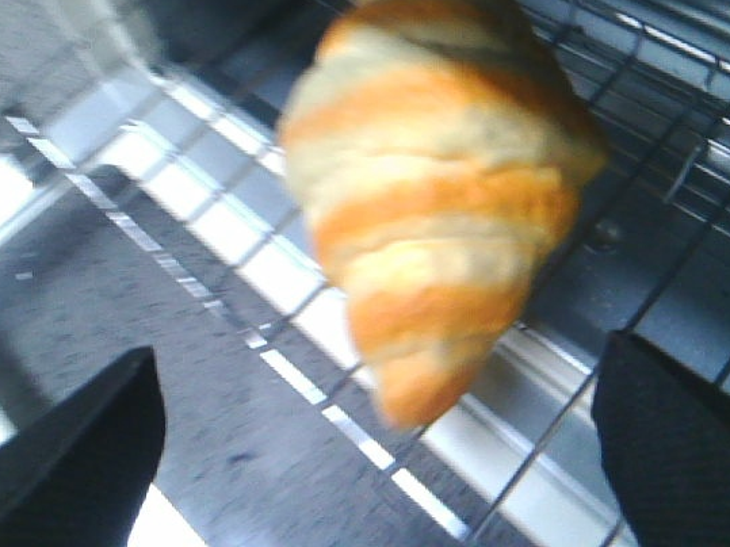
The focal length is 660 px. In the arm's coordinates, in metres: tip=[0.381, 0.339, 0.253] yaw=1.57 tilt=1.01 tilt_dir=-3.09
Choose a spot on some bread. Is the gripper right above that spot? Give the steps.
Bread: pixel (439, 140)
Spot straight below the gripper: (424, 539)
Offset right in the image ≈ 0.014 m
Offset up in the image ≈ 0.064 m
Image right, in the arm's axes = (cos(yaw), sin(yaw)) = (cos(1.57), sin(1.57)) = (0.001, 1.000)
Image up, in the arm's axes = (-sin(yaw), cos(yaw)) = (-1.000, 0.001)
Move = offset right × image right + offset up × image up = 0.014 × (0.001, 1.000) + 0.064 × (-1.000, 0.001) = (-0.064, 0.014) m
Target = tip + move = (0.381, 0.339) + (-0.064, 0.014) = (0.317, 0.353) m
Distance to move = √((-0.064)² + 0.014²) = 0.066 m
Lined up (within 0.02 m)? 0.066 ≥ 0.02, so no
